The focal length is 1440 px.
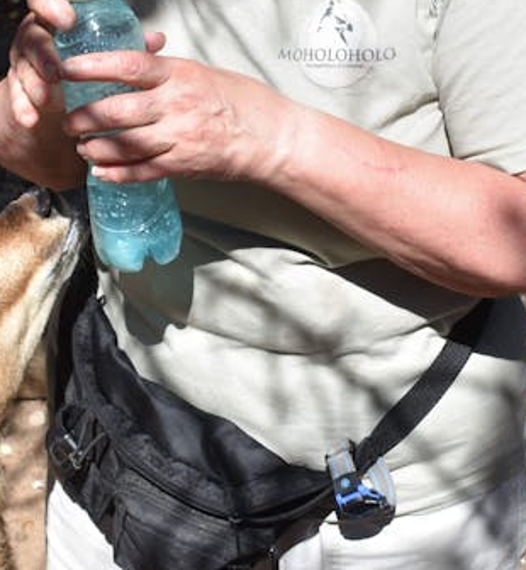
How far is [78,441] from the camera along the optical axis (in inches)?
100

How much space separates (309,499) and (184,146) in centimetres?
69

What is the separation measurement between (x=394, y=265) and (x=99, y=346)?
0.63 m

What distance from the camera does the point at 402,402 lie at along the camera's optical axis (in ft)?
7.49

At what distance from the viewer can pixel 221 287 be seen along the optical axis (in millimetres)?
2312

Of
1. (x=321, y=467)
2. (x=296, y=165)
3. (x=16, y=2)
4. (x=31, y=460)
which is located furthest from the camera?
(x=16, y=2)

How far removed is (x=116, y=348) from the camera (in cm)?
256

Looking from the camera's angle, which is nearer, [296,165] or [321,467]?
[296,165]

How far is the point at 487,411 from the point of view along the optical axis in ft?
7.63

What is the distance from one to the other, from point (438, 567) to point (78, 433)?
661 millimetres

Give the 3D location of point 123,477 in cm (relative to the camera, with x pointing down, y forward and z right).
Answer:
(33, 248, -24)

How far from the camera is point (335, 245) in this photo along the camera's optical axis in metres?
2.21

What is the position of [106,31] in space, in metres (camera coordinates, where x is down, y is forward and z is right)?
(-0.37, 2.09, -0.23)

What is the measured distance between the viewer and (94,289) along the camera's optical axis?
2.89m

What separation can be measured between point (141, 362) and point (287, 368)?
308 mm

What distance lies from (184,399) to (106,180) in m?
0.49

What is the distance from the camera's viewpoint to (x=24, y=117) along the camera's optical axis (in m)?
2.33

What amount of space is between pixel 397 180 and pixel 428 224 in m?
0.08

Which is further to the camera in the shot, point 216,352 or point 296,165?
point 216,352

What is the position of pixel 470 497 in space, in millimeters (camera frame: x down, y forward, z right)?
(342, 2366, 334)

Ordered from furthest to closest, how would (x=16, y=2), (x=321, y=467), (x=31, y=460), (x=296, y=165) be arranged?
(x=16, y=2), (x=31, y=460), (x=321, y=467), (x=296, y=165)

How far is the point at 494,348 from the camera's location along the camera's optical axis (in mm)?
2327

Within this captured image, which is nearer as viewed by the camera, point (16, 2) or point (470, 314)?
point (470, 314)
